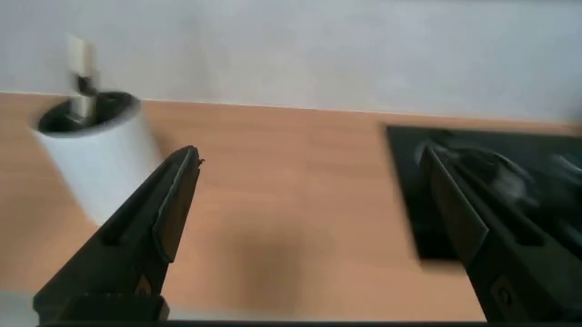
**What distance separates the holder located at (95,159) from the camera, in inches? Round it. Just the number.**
17

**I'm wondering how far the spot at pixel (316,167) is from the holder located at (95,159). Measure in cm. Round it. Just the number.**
39

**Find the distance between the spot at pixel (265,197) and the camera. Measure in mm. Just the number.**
561

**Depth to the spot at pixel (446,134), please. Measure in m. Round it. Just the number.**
0.70

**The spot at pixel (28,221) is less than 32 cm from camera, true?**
no

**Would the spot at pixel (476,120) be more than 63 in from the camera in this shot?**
no

